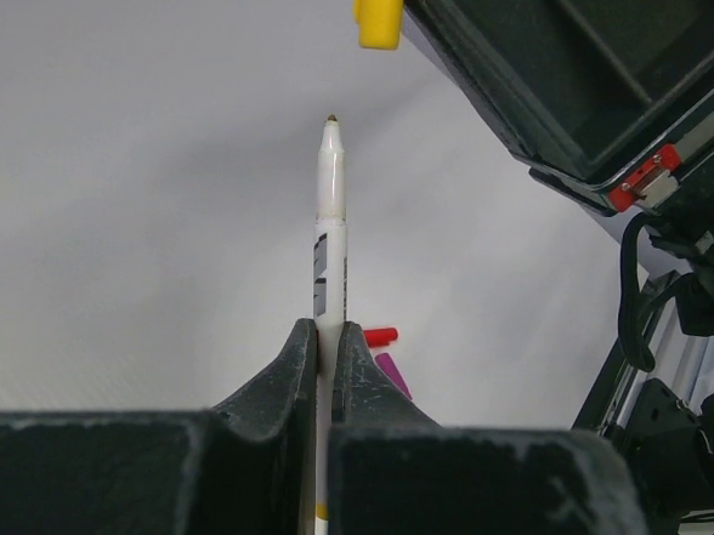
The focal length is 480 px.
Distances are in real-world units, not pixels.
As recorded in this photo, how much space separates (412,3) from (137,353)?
26.4cm

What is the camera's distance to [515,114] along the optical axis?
0.14 metres

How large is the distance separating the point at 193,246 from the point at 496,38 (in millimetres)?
286

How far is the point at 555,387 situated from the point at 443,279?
142 millimetres

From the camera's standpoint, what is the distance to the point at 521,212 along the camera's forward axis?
1.763 ft

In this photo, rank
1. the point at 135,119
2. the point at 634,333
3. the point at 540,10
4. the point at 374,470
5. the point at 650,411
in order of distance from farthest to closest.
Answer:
the point at 650,411 > the point at 135,119 > the point at 634,333 > the point at 540,10 > the point at 374,470

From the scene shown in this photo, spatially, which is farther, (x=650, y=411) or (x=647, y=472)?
(x=650, y=411)

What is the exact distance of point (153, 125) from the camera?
39.6 centimetres

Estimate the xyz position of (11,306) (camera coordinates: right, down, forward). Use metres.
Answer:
(-0.212, 0.024, 0.287)

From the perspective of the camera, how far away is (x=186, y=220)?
0.36 m

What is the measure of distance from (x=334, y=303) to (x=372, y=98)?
44.0 cm

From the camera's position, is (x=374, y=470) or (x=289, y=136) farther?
(x=289, y=136)

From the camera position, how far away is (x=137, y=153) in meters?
0.38

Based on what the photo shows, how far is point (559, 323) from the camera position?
0.47 metres

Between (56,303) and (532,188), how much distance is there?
49.9 centimetres

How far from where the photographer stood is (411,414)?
79 mm

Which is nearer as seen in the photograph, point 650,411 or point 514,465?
point 514,465

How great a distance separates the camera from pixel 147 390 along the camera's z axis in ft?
0.96

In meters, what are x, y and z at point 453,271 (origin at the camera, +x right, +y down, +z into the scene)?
(0.091, 0.004, 0.451)

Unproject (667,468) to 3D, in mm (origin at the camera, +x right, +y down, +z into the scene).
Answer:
(253, 164, 381)

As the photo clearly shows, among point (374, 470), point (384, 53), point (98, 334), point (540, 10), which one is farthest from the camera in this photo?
point (384, 53)

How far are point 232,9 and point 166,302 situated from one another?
35.5 centimetres

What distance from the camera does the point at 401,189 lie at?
18.80 inches
